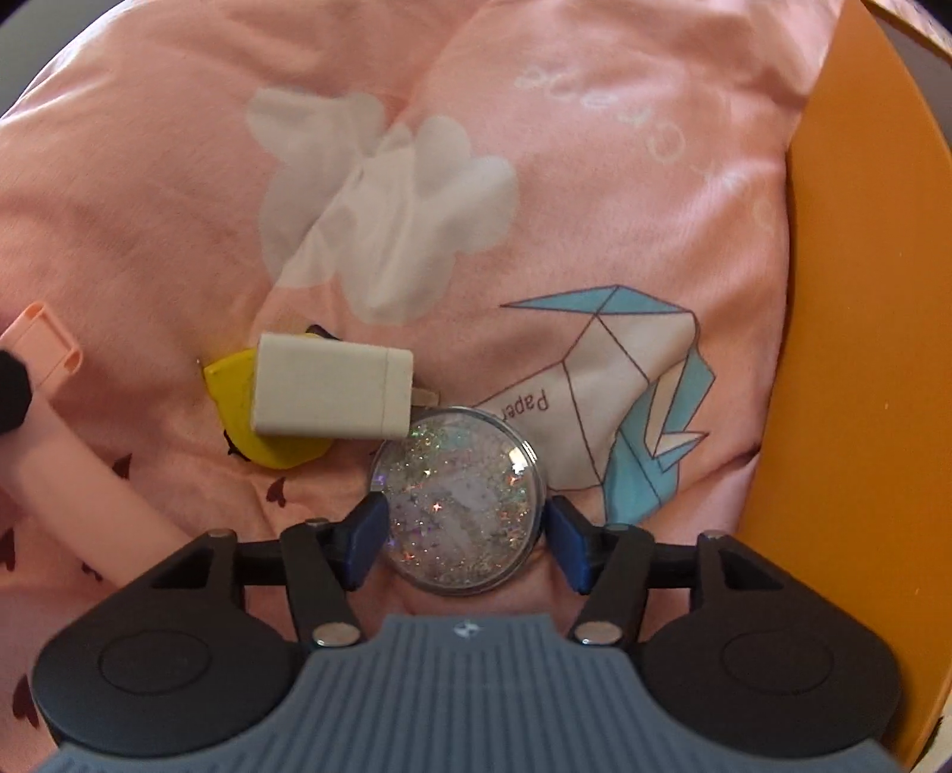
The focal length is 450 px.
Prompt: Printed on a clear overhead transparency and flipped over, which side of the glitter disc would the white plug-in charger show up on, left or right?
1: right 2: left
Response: 1: right

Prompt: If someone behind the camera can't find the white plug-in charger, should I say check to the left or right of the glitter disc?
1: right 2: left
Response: 2: left

